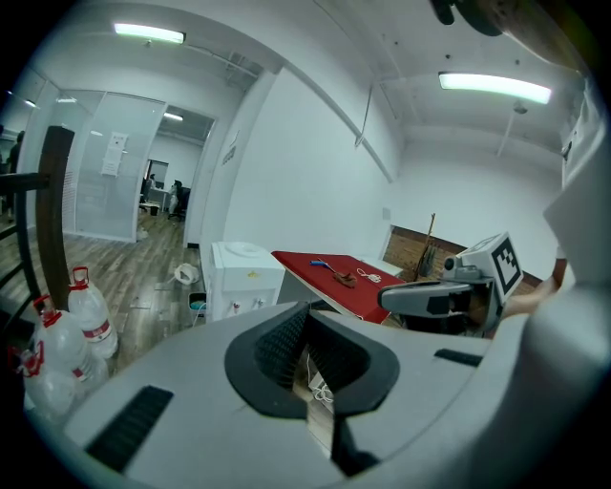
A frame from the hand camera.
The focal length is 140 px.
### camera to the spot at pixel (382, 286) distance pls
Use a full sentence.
Along the camera's viewing axis, the spot at pixel (382, 286) is 100.3 cm out.

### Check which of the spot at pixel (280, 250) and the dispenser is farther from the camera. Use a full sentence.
Seen from the camera, of the spot at pixel (280, 250) and the dispenser the further one is the spot at pixel (280, 250).

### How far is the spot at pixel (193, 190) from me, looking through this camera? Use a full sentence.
Along the camera's viewing axis, the spot at pixel (193, 190) is 207.3 cm out.

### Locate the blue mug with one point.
I'd need a view that shows the blue mug, and this one doesn't.

